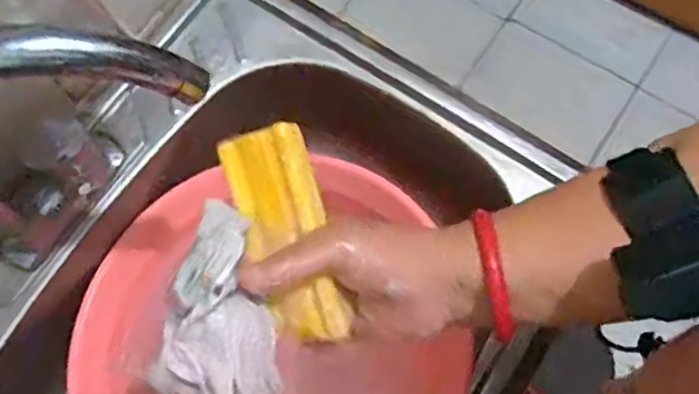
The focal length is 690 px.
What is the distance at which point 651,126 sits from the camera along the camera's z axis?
1397 millimetres

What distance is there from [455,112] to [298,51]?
0.147m

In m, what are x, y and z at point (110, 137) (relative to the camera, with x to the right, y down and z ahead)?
(-0.198, -0.049, 0.571)

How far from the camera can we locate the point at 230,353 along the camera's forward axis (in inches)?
14.22

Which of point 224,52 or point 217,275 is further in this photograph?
point 224,52

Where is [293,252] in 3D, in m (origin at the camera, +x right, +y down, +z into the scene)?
(-0.030, 0.029, 0.362)

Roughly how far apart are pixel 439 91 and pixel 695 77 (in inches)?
38.01

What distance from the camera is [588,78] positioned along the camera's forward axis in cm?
140.5

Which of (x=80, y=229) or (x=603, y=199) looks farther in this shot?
(x=80, y=229)

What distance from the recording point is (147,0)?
60.9cm

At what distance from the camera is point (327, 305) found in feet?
1.242

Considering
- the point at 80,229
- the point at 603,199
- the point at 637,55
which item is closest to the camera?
the point at 603,199

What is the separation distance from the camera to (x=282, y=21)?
614 millimetres

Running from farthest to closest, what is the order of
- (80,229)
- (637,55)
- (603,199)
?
(637,55)
(80,229)
(603,199)

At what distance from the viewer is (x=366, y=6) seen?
1.477 meters

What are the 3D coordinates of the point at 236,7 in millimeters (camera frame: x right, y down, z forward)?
(-101, -170, 618)

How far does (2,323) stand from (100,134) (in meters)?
0.168

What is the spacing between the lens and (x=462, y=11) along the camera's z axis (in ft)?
4.667

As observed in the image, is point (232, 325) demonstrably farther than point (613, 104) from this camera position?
No

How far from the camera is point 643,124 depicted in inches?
55.23

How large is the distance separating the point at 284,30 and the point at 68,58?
30.5cm

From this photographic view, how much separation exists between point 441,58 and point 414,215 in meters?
0.988

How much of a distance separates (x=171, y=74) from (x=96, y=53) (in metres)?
0.042
